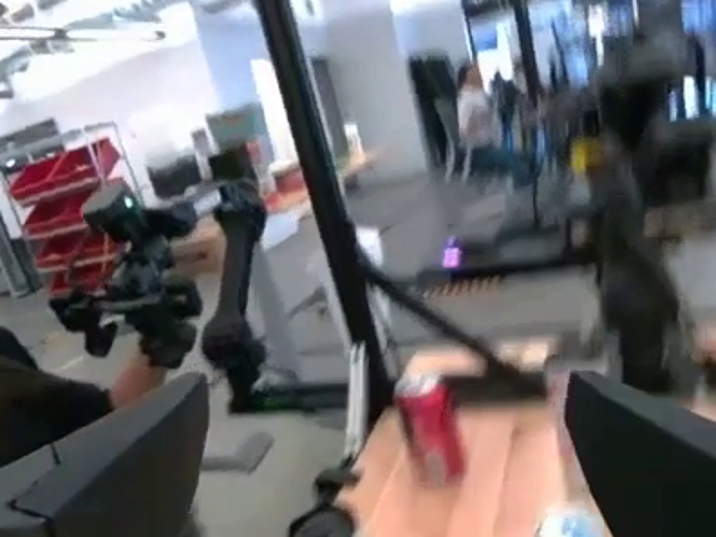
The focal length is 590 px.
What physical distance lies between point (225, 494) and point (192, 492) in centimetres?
73.4

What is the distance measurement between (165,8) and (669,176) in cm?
439.9

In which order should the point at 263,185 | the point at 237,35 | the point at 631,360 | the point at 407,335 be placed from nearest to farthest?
the point at 631,360 → the point at 407,335 → the point at 263,185 → the point at 237,35

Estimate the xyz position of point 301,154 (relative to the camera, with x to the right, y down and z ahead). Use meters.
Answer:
(-0.074, -0.147, 0.763)

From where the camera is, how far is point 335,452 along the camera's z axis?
2.585 ft

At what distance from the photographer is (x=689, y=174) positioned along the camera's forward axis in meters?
0.483

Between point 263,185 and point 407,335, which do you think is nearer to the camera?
point 407,335

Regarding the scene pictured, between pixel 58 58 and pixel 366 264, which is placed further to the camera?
pixel 58 58

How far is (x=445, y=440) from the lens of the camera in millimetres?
644

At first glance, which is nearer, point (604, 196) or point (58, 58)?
point (604, 196)

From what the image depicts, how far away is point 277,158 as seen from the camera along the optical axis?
249.5 centimetres

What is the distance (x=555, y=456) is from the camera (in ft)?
2.185

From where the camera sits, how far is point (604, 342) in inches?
29.90

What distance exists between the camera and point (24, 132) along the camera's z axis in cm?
413.6

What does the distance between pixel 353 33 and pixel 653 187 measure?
4.484 metres

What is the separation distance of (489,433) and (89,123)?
4142mm

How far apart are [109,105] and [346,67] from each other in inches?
71.60

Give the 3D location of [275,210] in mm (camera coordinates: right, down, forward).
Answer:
(-306, -212, 2175)

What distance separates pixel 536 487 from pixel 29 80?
4.668 m

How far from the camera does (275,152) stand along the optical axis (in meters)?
2.497

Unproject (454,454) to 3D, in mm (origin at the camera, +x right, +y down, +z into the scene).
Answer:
(109, 210, 654)

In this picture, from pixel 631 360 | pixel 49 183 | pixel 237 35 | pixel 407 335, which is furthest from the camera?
pixel 237 35

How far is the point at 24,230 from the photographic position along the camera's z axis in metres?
3.918
